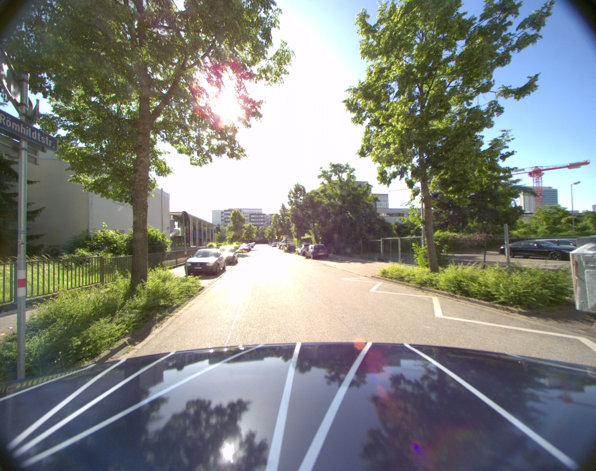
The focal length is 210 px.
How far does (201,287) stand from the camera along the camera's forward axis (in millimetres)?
8116

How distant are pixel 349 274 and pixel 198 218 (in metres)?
37.1

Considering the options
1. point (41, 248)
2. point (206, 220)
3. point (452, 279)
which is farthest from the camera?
point (206, 220)

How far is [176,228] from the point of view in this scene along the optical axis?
34981mm

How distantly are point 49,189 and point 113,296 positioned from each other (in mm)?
14634

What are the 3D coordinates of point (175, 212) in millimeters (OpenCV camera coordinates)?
(-20535, -4194, 34769)

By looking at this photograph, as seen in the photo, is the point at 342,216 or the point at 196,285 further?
the point at 342,216

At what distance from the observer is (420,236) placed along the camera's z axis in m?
29.0

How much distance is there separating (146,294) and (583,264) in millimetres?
8665

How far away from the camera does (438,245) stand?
10199 millimetres

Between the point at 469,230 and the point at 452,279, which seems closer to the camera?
the point at 452,279

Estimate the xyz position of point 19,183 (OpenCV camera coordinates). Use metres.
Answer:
(-14.69, -2.84, 10.99)

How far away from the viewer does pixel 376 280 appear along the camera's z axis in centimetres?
931

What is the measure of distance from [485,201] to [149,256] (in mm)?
41339

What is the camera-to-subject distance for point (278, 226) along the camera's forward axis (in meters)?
45.5

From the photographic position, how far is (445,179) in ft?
20.8

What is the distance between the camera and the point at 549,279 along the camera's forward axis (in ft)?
14.8

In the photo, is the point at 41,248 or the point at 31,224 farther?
the point at 31,224

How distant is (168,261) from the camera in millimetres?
14550

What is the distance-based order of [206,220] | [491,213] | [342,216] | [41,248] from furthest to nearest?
[206,220] > [491,213] > [342,216] > [41,248]

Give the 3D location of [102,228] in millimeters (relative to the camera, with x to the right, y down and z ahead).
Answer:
(-12229, -609, 13045)

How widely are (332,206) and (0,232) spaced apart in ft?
78.7

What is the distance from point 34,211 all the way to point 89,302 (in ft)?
48.8
